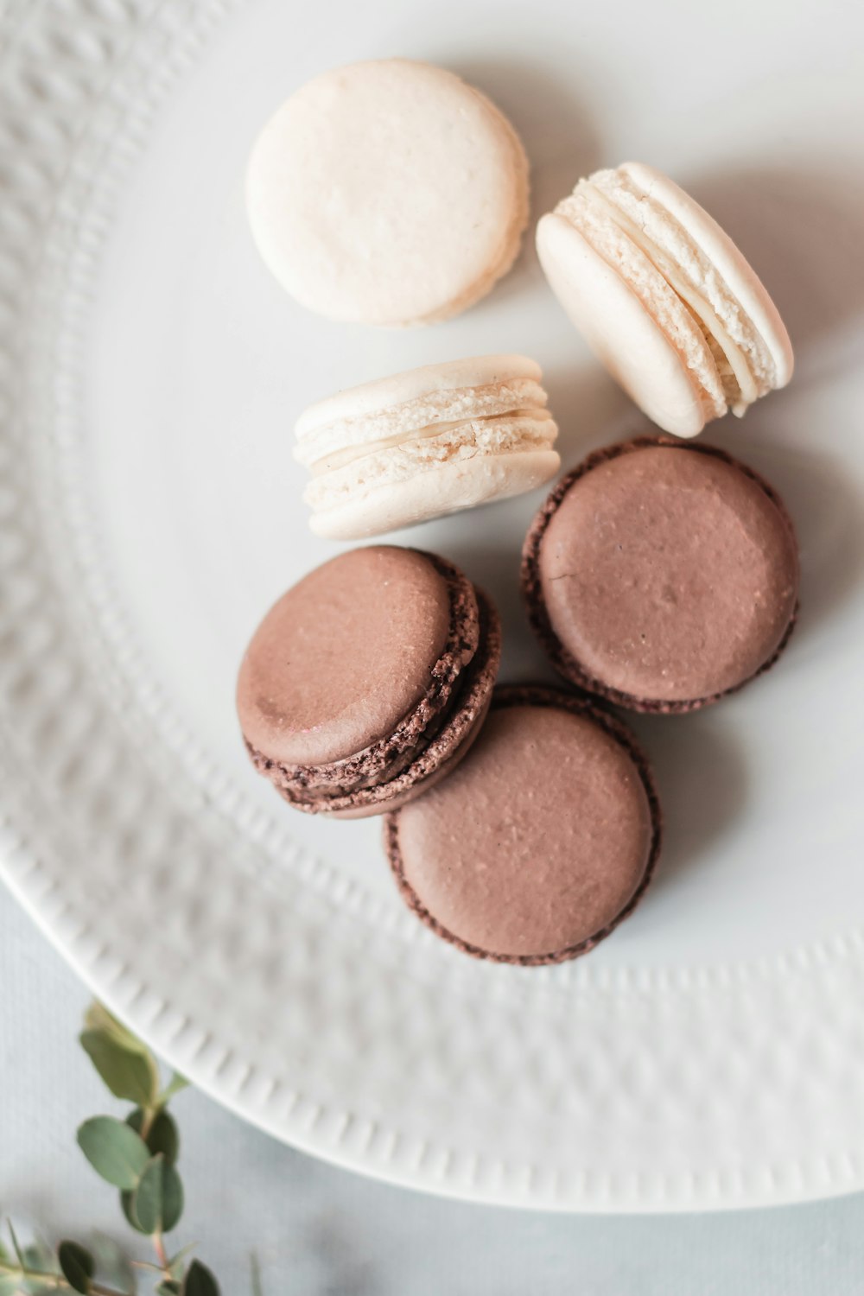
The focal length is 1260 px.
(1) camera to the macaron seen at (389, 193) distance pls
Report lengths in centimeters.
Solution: Around 20.6 centimeters.
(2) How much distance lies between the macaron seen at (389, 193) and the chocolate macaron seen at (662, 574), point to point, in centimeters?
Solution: Around 7.6 centimeters.
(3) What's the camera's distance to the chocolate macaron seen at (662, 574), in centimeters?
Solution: Around 20.3 centimeters.
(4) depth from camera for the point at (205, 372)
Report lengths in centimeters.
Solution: Around 22.2 centimeters.
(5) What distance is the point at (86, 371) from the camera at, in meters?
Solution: Around 0.225 meters.
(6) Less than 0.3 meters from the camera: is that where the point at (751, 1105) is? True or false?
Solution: True.
